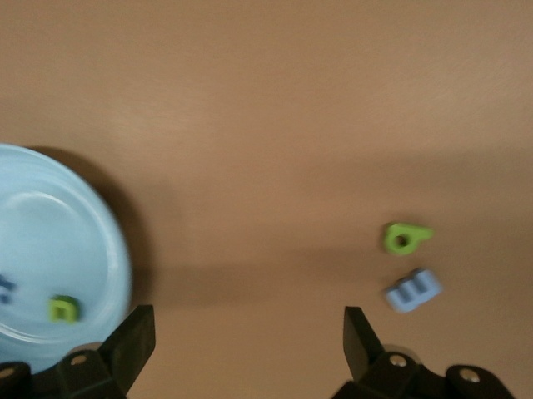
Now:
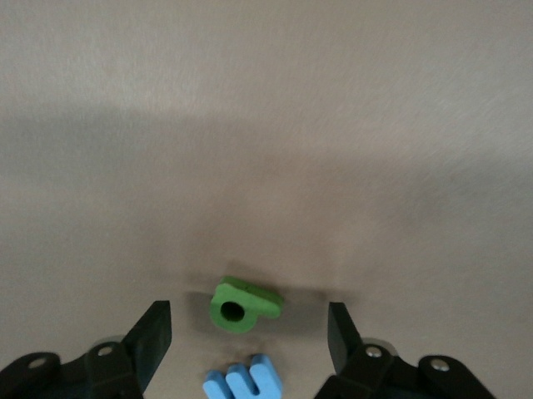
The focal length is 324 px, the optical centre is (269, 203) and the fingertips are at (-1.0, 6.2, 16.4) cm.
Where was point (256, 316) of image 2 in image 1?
[418, 239]
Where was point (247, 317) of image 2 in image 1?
[412, 242]
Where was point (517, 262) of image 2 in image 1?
out of view
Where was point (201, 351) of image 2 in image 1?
[380, 275]
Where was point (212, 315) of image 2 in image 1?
[387, 246]
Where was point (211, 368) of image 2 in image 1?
[387, 285]
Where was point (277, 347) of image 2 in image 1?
[431, 259]
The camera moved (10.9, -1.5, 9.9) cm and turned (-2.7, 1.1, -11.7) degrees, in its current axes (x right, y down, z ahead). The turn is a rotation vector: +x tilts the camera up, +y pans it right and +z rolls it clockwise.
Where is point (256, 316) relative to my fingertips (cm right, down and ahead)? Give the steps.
Match in image 1: (418, 239)
Lens distortion: small
With the camera's turn undone = (418, 239) rotated by (2.7, -1.1, 11.7) degrees = (401, 252)
Disparity in x = 401 − 256 = 145 px
Pixels from centre = 401 − 269 = 132 px
Depth = (focal length × move right − pixels from centre × move ahead) ÷ disparity = (324 × 10.9 − 132 × 9.9) ÷ 145 = (3531.6 − 1306.8) ÷ 145 = 2224.8 ÷ 145 = 15.3 cm
Right of the camera = (x − centre x) × depth ÷ focal length = (256 − 269) × 15.3 ÷ 324 = -0.6 cm
Down from the camera = (y − centre y) × depth ÷ focal length = (316 − 203) × 15.3 ÷ 324 = 5.3 cm
Offset = (right, down, depth) − fingertips = (-0.6, 5.3, 15.3) − (-1.0, 6.2, 16.4) = (0.4, -0.9, -1.1) cm
Between the fingers? yes
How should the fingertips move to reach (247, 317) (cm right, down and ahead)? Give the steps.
Match in image 1: (412, 242)
Lens distortion: small
With the camera's turn undone = (412, 242) rotated by (2.7, -1.1, 11.7) degrees = (395, 254)
Disparity in x = 395 − 247 = 148 px
Pixels from centre = 395 − 269 = 126 px
Depth = (focal length × move right − pixels from centre × move ahead) ÷ disparity = (324 × 10.9 − 126 × 9.9) ÷ 148 = (3531.6 − 1247.4) ÷ 148 = 2284.2 ÷ 148 = 15.4 cm
Right of the camera = (x − centre x) × depth ÷ focal length = (247 − 269) × 15.4 ÷ 324 = -1.0 cm
Down from the camera = (y − centre y) × depth ÷ focal length = (317 − 203) × 15.4 ÷ 324 = 5.4 cm
Offset = (right, down, depth) − fingertips = (-1.0, 5.4, 15.4) − (-1.0, 6.2, 16.4) = (0.0, -0.8, -1.0) cm
Between the fingers? yes
